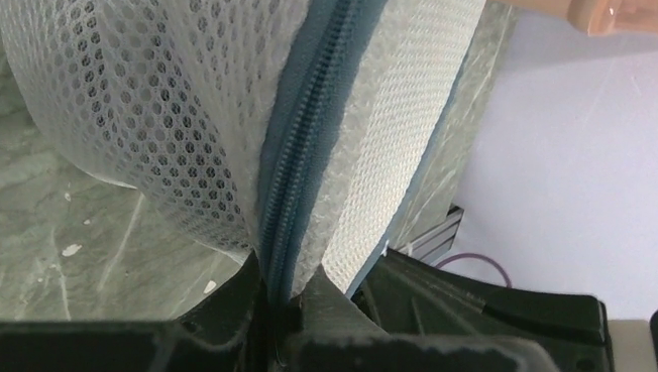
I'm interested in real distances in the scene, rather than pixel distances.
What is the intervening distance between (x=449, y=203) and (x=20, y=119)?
55.1cm

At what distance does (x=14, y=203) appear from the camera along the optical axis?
0.17 meters

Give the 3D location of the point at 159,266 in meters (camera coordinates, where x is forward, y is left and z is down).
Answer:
(0.248, 0.098, 0.047)

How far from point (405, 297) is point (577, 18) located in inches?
10.84

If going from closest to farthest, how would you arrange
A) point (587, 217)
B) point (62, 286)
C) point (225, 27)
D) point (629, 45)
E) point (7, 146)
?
point (225, 27) → point (7, 146) → point (62, 286) → point (629, 45) → point (587, 217)

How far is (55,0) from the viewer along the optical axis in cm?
10.7

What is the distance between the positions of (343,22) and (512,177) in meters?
0.61

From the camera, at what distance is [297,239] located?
93mm

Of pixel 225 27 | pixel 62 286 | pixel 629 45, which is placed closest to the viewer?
pixel 225 27

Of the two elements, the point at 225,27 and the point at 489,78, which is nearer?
the point at 225,27

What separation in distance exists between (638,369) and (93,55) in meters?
0.25

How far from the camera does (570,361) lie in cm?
19.4

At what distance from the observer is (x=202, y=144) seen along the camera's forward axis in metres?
0.11

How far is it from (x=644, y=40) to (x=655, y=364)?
0.44 meters

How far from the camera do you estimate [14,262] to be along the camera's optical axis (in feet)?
0.59

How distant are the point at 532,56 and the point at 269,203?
23.03 inches

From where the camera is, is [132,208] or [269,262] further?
[132,208]

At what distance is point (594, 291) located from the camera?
23.26 inches

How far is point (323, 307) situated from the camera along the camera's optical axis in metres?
0.09

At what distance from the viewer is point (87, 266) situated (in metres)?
0.21

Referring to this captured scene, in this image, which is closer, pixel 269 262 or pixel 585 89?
pixel 269 262

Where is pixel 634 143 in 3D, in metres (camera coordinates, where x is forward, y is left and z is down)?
(0.531, -0.361, -0.050)

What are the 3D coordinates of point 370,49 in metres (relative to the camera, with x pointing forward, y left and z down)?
(0.084, -0.008, -0.026)
